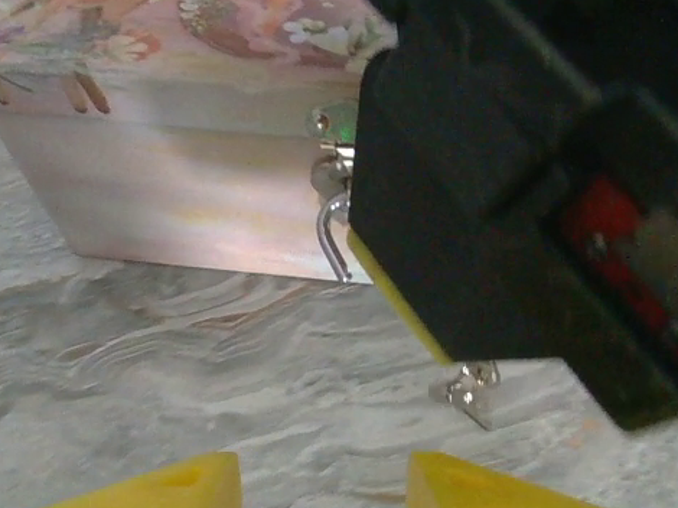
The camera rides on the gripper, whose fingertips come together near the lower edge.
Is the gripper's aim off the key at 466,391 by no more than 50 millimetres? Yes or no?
No.
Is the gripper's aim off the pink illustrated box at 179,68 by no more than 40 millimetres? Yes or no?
No.
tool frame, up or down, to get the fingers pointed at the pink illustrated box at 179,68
Move the gripper up.
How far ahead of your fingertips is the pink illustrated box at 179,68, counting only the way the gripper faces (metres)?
Close to 0.086 metres.
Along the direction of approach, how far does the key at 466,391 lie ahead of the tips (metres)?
Around 0.078 metres to go.
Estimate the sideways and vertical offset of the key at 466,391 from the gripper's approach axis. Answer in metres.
Move 0.046 metres to the right and 0.041 metres down.
